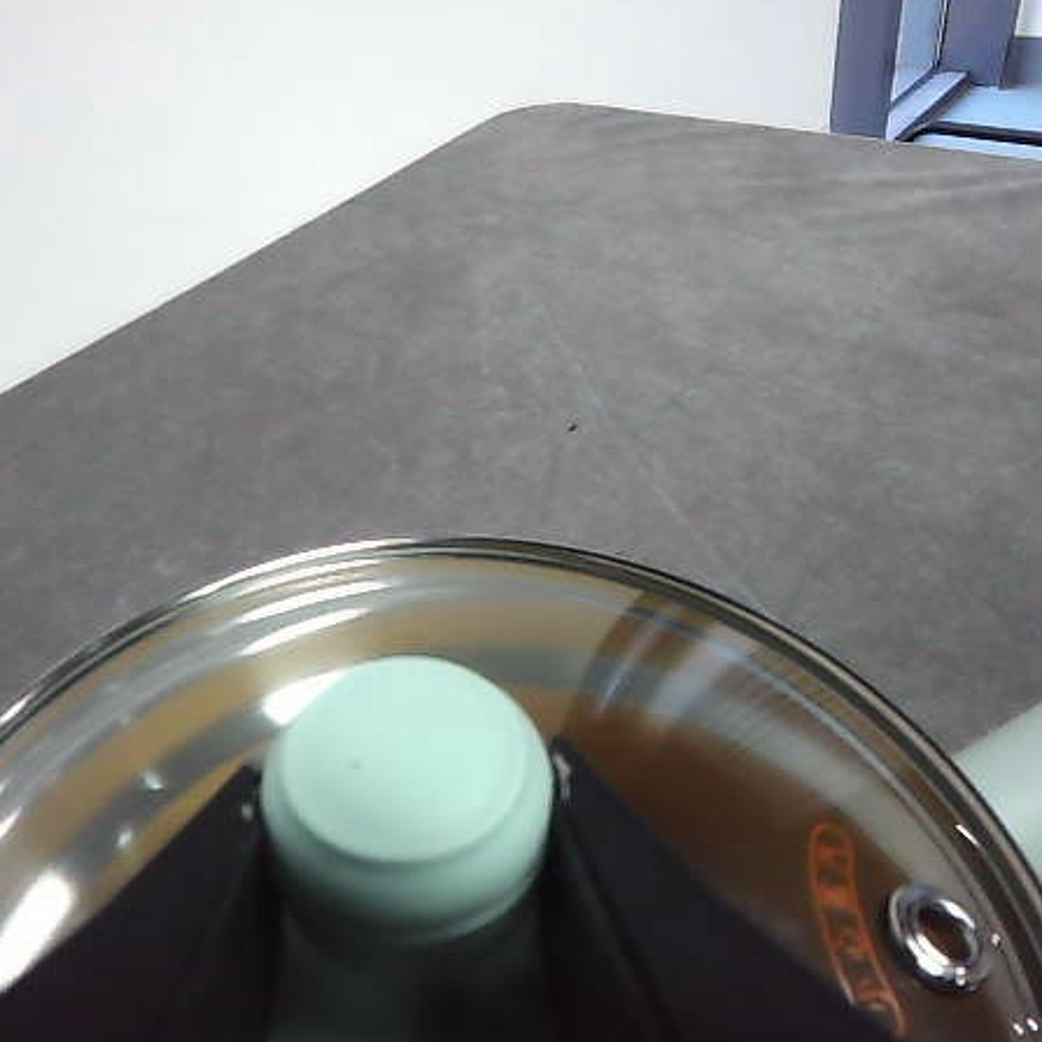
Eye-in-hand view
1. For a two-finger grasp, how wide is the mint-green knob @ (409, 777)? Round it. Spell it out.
three centimetres
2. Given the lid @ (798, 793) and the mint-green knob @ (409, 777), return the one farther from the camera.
the lid
